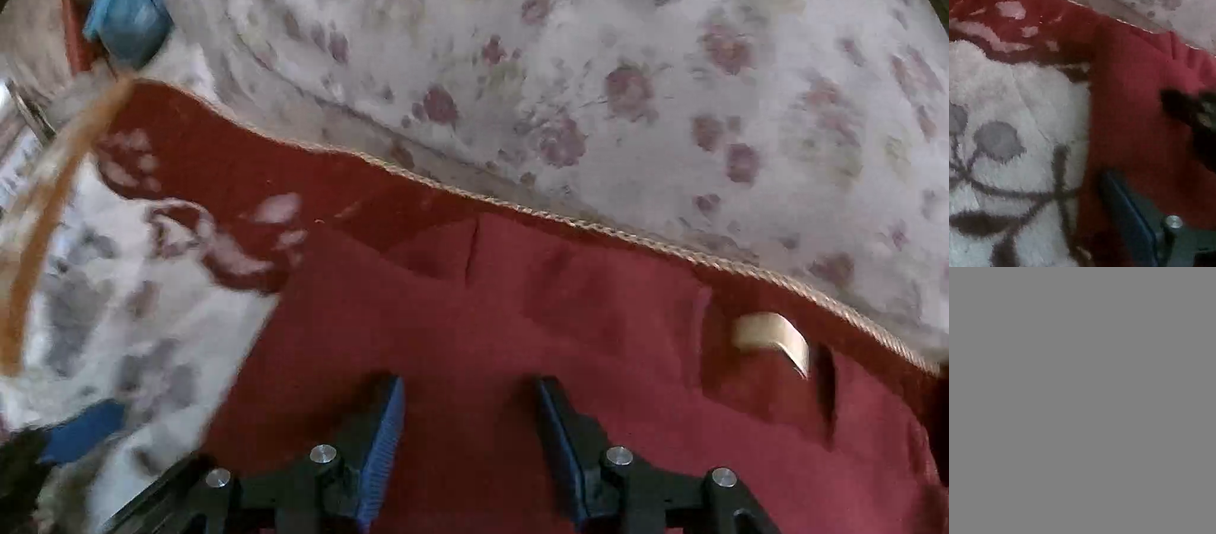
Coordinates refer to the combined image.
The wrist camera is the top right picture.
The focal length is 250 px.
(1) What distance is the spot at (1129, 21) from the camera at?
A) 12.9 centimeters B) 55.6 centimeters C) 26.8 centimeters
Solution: C
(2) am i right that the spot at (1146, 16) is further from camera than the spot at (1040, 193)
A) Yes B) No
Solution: A
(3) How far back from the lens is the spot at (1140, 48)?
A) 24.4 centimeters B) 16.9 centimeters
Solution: B
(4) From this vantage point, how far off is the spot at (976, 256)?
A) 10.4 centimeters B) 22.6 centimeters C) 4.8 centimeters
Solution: A
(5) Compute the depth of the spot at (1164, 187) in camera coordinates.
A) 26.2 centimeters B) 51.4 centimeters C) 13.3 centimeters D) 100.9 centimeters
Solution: C
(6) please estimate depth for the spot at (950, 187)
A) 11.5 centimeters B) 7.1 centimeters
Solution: A
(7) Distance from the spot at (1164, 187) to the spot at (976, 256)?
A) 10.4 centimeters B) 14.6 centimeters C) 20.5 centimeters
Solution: A
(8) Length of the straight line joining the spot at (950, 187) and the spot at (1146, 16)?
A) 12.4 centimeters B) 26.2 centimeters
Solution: B
